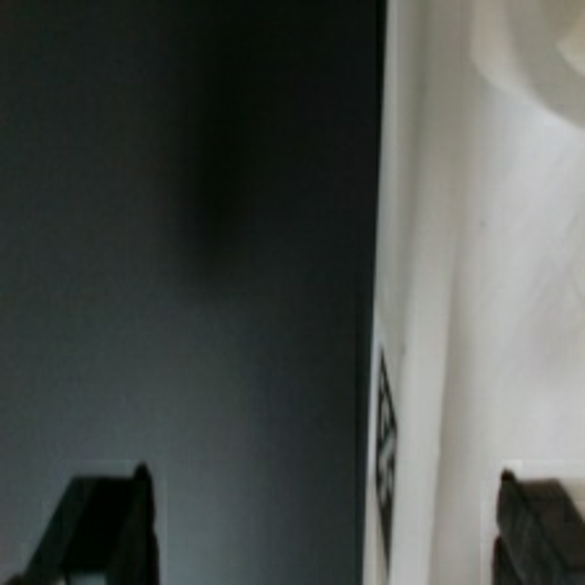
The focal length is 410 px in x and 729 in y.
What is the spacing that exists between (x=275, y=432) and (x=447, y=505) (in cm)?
4.6

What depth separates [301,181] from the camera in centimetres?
9.5

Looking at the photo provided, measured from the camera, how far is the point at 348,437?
107 mm

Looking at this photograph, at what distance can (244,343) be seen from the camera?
103 mm

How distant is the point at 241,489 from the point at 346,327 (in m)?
0.038

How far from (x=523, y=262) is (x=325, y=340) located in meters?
0.046

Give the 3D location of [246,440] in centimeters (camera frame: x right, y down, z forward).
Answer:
(-1.3, 2.3, 10.9)

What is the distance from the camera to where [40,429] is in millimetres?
110

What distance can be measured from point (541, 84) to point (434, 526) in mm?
64

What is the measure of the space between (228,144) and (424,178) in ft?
0.144

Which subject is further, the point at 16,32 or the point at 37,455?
the point at 37,455

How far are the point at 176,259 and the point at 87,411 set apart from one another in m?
0.035

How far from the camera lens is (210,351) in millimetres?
104

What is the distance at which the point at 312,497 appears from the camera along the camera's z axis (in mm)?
111

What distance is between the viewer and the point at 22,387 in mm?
108

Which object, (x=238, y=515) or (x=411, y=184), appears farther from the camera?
(x=238, y=515)

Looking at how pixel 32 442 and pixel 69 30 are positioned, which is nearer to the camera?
pixel 69 30

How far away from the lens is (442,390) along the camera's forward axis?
0.101 m

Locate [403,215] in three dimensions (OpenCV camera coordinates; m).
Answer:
(0.024, -0.009, 0.093)

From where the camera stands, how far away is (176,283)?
0.101 meters

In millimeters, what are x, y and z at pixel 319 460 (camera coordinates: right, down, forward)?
(6, 26, 109)
